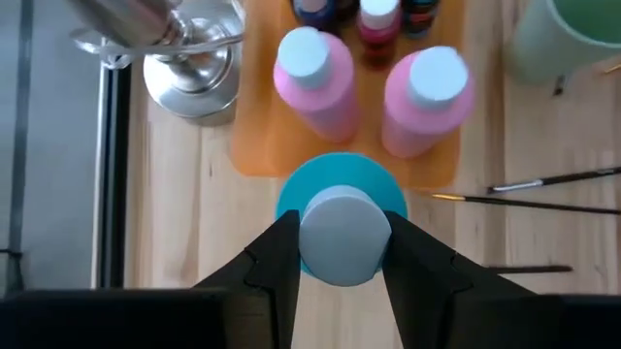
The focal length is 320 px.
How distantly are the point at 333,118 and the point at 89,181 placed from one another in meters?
1.529

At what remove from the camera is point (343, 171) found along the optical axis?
0.117m

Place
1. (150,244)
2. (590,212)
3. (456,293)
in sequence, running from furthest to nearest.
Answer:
(150,244), (590,212), (456,293)

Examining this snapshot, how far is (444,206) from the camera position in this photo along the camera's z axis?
302mm

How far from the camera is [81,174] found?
1391mm

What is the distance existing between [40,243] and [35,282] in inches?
6.83

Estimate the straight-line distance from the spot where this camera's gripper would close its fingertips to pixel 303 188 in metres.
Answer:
0.021

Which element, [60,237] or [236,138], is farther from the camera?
[60,237]

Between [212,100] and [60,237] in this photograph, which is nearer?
[212,100]

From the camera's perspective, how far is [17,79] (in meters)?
1.496

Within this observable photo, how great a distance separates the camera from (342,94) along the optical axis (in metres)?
0.192

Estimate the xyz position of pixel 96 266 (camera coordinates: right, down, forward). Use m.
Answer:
(-0.246, 0.101, 0.355)

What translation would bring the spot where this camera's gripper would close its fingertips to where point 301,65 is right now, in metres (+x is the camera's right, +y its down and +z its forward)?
(-0.016, -0.079, 0.059)

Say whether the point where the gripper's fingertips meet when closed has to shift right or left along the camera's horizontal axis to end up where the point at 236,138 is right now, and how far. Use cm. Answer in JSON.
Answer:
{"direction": "left", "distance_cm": 8.3}

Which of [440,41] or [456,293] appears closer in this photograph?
[456,293]

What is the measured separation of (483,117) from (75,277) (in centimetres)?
168.7

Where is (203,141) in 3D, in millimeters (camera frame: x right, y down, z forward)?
(-123, -41, 354)

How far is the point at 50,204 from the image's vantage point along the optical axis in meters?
1.411

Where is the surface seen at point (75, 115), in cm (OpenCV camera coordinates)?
(-108.0, -28.1, 141.7)

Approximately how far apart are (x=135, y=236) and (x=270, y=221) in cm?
16.5

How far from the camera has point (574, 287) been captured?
27.7cm

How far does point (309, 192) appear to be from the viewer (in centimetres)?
11.6

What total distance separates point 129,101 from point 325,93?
297mm

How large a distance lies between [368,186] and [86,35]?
0.276 metres

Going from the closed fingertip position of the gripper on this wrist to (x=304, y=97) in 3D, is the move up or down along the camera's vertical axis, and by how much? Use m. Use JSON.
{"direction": "up", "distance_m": 0.068}

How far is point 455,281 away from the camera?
2.46 inches

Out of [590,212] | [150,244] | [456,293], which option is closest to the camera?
[456,293]
